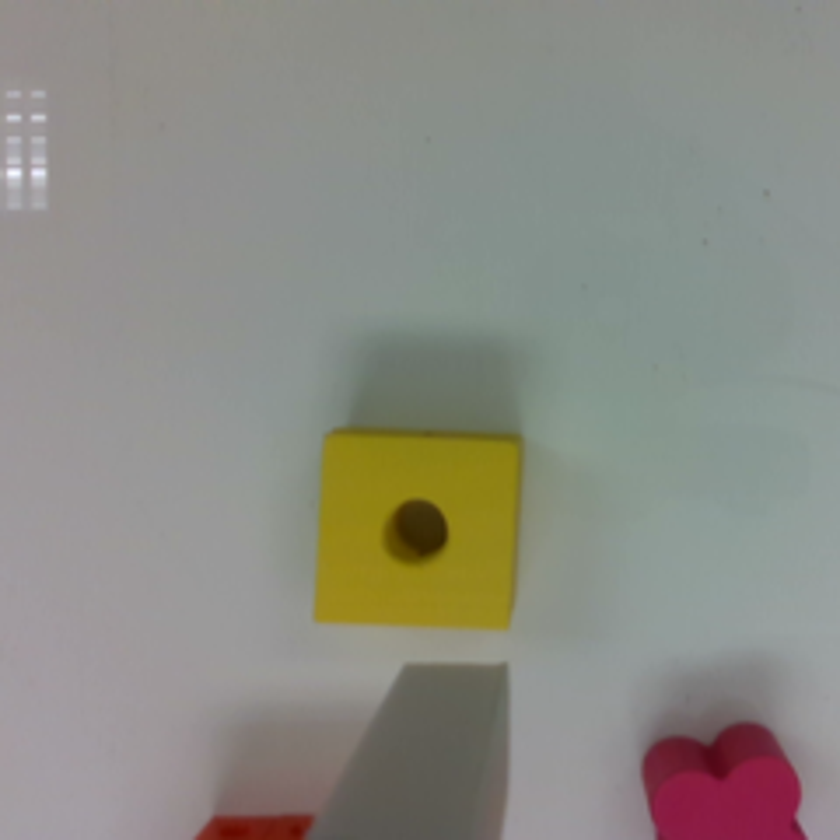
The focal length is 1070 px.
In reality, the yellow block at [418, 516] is 50mm wide.
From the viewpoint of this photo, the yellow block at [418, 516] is 296mm away.
